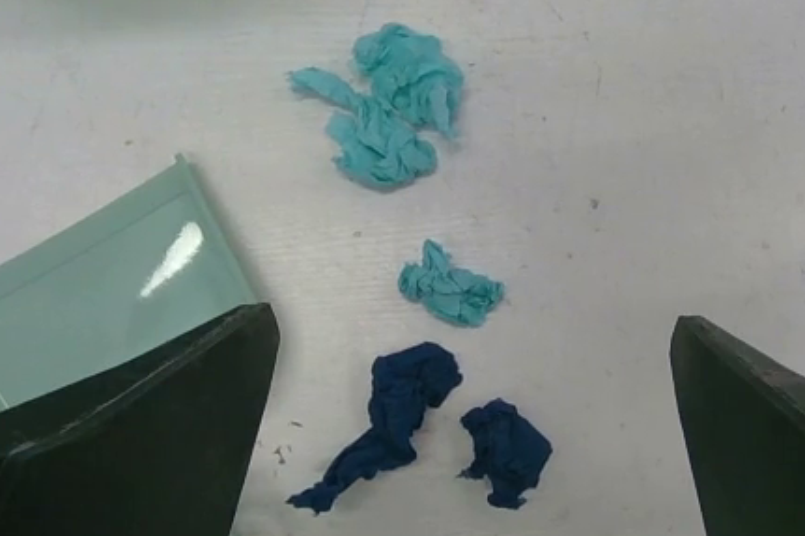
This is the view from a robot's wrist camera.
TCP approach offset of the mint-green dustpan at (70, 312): 11.4 cm
